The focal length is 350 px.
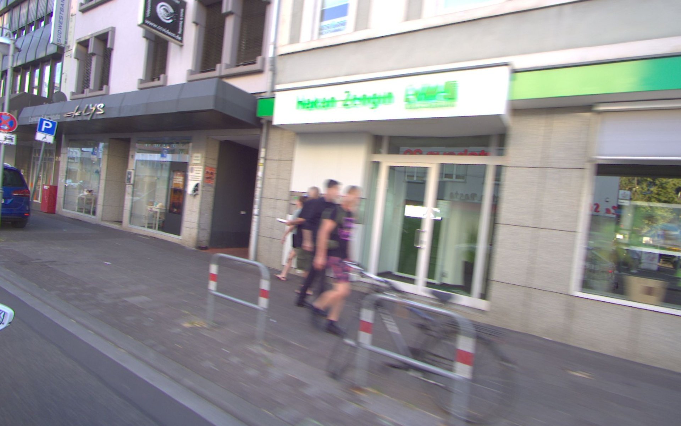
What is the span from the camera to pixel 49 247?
25.6 ft

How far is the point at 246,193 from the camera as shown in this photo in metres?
10.8

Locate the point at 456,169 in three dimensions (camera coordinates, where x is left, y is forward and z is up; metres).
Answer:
(-2.28, 6.99, 1.02)

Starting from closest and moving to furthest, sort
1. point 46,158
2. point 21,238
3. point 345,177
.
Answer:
point 345,177, point 21,238, point 46,158

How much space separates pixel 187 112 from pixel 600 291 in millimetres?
8585

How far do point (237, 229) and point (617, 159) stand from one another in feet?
30.2

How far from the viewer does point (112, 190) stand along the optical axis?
41.3 feet

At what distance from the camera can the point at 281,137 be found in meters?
8.00

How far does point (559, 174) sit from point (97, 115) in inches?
439

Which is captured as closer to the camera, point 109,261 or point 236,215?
point 109,261

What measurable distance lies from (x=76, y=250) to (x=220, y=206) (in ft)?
11.3

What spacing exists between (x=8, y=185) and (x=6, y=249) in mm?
3054

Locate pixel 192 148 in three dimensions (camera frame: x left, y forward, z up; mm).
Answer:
(4155, 9706, 1969)

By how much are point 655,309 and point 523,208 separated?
1.97 m

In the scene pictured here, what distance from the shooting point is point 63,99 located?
515 inches

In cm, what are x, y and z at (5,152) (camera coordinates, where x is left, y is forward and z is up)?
(1850, 1926, 368)

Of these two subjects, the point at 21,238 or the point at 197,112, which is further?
the point at 21,238

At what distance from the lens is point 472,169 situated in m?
6.81

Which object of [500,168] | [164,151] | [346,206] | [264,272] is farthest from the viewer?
[164,151]

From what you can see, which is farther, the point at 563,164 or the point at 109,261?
the point at 109,261

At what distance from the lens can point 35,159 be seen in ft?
65.7

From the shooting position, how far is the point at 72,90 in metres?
14.2

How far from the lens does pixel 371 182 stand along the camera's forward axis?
7192 millimetres
